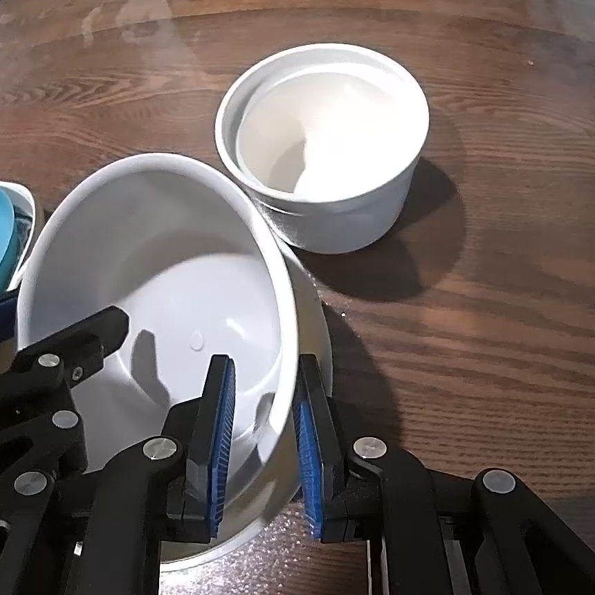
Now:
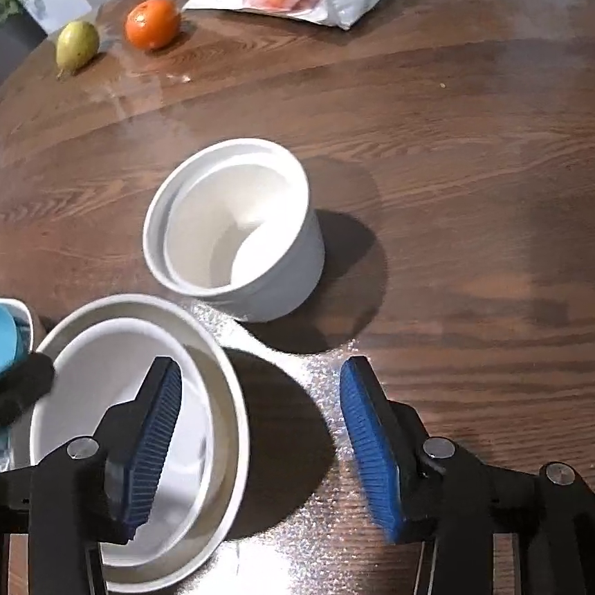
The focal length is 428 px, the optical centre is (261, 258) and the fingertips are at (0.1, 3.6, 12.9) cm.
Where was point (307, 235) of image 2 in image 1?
[415, 160]
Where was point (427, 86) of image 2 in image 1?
[515, 59]
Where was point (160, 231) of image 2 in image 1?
[234, 120]
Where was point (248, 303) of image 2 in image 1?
[323, 223]
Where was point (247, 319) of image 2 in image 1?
[304, 246]
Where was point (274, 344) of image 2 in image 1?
[331, 283]
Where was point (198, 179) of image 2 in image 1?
[288, 76]
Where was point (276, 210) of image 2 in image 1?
[364, 133]
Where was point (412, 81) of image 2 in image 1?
[500, 50]
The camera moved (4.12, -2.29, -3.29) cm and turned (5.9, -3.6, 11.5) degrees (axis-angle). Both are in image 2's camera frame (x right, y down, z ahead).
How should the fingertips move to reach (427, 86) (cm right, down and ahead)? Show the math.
Same point in image 1: (515, 59)
Lens distortion: too large to triangulate
Depth ~ 26.5 cm
Right of the camera ~ 11.6 cm
Down from the camera ~ -11.9 cm
Offset = (right, down, depth) - fingertips = (11.6, -11.9, 26.5) - (0.1, 3.6, 12.9) = (11.5, -15.5, 13.6) cm
Between the fingers? no
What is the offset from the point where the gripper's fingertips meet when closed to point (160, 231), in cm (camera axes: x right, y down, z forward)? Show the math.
Same point in image 1: (234, 120)
Lens distortion: small
Corrected for the turn = (234, 120) rotated by (-5.9, 3.6, -11.5) degrees = (239, 173)
Parallax in x = 239 - 160 = 79 px
Pixels from centre = 239 - 261 = -22 px
Depth = (focal length * move right - pixels from centre * move ahead) / parallax = (428 * 4.12 - (-22) * (-3.29)) / 79 = (1763.36 - 72.38) / 79 = 1690.98 / 79 = 21.4 cm
Right of the camera ~ -5.2 cm
Down from the camera ~ -1.4 cm
Offset = (right, down, depth) - fingertips = (-5.2, -1.4, 21.4) - (0.1, 3.6, 12.9) = (-5.3, -5.0, 8.5) cm
Between the fingers? no
